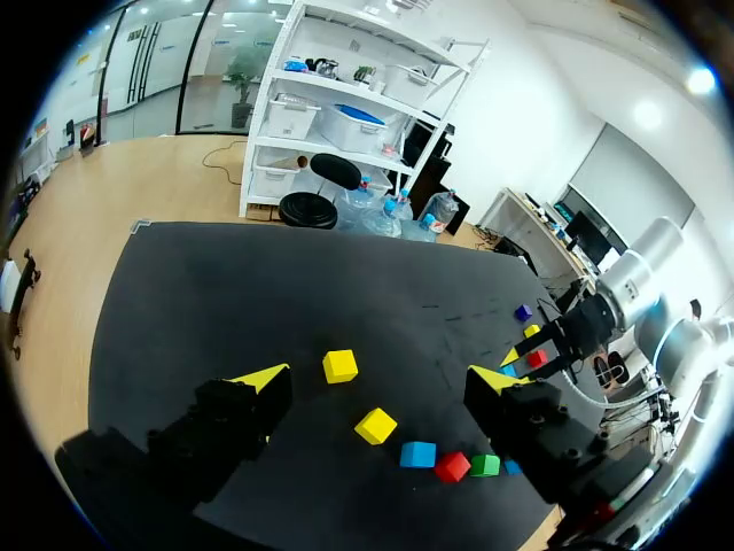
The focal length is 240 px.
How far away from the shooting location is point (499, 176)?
7.914 feet

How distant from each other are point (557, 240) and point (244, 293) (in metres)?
2.791

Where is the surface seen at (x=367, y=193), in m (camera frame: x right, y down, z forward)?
(-0.065, -0.549, 1.448)

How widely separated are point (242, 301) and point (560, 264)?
3.474m

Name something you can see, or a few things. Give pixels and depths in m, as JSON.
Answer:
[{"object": "small purple cube", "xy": [523, 311], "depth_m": 0.525}]

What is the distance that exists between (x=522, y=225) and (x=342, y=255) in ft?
11.590

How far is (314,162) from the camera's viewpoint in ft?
3.728

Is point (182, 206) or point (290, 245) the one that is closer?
point (290, 245)

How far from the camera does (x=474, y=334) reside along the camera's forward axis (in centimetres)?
42.6

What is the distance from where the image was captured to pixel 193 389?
0.594 ft

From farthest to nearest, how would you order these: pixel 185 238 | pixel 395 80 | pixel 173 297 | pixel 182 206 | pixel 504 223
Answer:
pixel 504 223
pixel 182 206
pixel 395 80
pixel 185 238
pixel 173 297

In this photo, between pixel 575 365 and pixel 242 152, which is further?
pixel 242 152

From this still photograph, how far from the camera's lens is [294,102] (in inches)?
38.92

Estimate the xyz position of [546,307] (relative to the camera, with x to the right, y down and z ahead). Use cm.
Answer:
(56.8, 8.8, 66.8)

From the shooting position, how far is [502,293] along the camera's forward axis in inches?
23.12

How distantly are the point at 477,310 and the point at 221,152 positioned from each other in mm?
2726

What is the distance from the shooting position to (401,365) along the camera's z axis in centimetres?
32.1

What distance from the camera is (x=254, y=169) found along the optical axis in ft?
4.068
